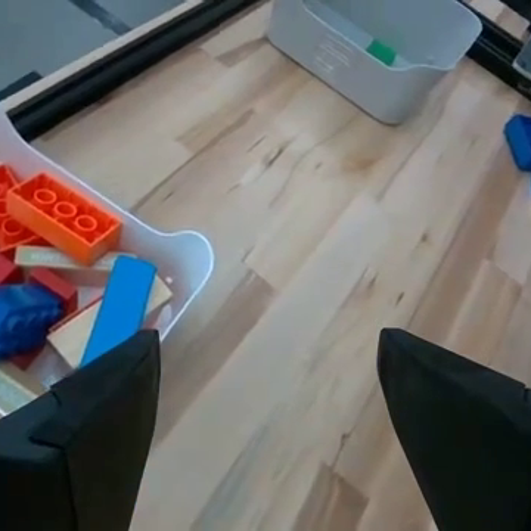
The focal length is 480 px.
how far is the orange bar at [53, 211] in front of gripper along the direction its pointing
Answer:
0.197 metres
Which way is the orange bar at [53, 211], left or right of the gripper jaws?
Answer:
Left
